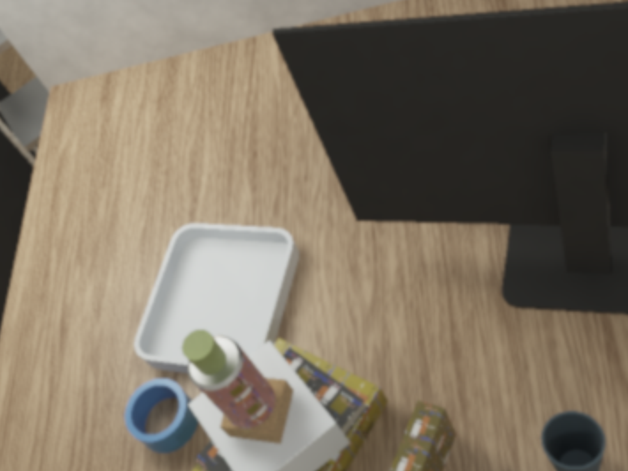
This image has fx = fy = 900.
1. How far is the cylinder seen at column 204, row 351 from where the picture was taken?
0.95 m
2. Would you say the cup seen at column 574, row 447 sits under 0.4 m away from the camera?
nope
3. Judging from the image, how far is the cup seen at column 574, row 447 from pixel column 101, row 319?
0.74 m
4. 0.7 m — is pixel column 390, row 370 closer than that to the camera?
nope
